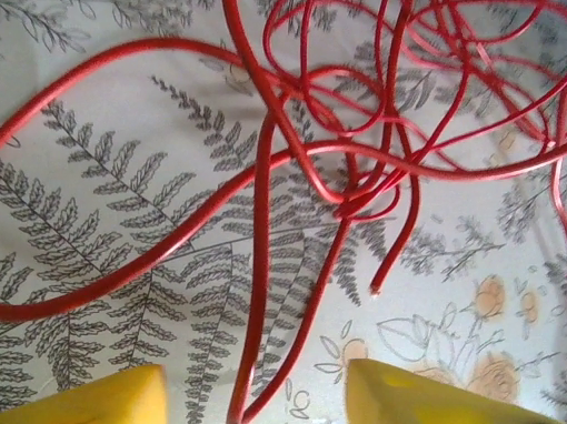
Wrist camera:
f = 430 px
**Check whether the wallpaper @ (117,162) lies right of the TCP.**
no

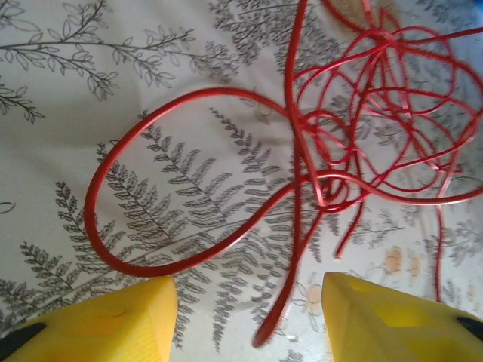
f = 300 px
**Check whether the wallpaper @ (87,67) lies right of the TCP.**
no

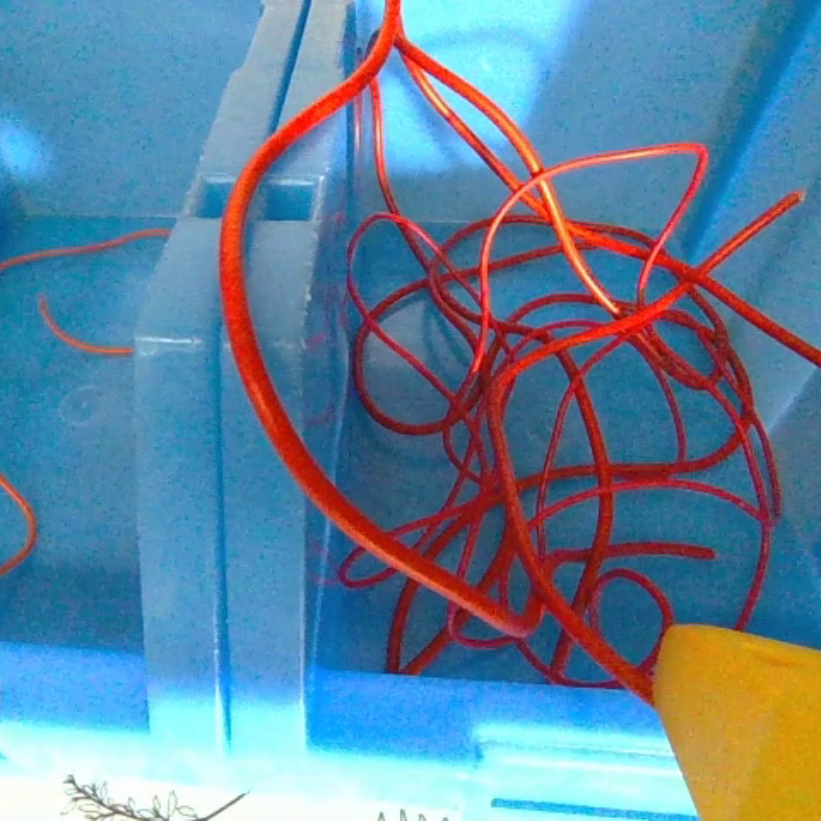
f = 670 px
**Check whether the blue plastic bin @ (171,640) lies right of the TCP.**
no

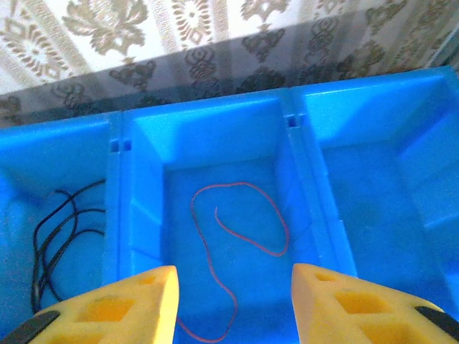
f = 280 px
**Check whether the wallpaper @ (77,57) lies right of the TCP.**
no

